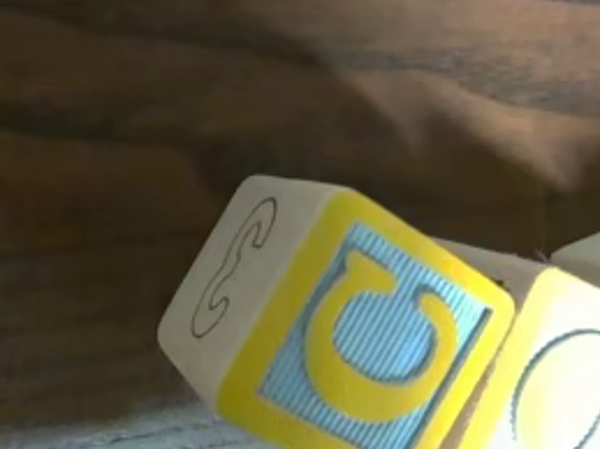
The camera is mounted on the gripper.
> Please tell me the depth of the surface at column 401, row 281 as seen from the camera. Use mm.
87 millimetres
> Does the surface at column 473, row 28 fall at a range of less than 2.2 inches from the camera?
No
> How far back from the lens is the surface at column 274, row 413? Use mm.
84 millimetres
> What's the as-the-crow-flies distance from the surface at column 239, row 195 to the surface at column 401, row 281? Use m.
0.03 metres
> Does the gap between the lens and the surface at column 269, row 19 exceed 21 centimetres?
No
